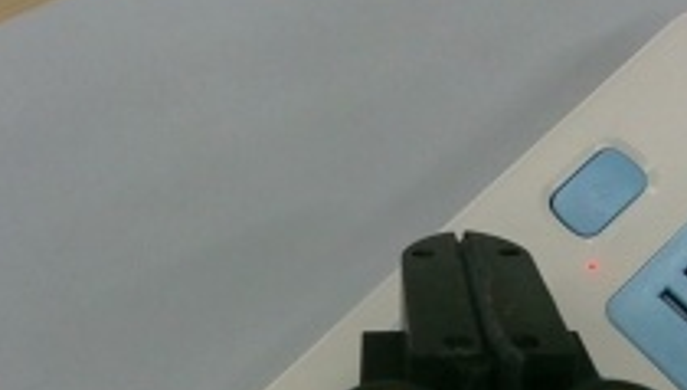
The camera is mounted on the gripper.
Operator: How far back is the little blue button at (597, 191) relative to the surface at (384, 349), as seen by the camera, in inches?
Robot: 1.6 in
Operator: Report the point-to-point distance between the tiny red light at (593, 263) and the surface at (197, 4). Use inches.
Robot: 5.3 in
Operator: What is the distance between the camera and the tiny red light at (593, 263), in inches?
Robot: 5.0 in
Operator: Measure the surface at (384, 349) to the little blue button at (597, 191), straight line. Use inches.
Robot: 2.5 in
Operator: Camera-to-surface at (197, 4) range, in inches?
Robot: 8.2 in
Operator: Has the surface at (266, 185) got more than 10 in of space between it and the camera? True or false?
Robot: False
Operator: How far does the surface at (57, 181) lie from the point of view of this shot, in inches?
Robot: 7.6 in
